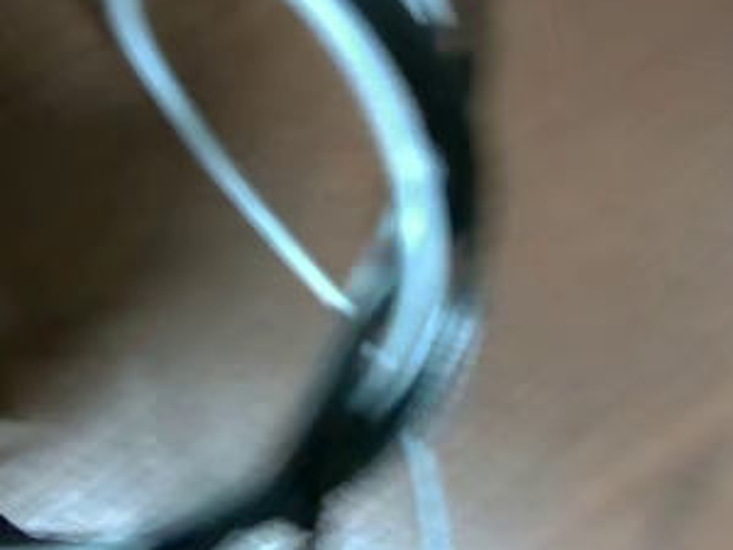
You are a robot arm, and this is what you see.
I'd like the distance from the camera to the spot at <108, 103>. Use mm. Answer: 148 mm
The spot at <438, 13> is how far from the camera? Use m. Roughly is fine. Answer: 0.18 m
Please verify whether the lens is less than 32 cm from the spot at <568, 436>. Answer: Yep
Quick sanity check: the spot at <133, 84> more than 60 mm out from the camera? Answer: Yep
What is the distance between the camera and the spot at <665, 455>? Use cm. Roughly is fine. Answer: 21 cm
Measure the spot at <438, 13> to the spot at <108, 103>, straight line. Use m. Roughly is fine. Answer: 0.07 m
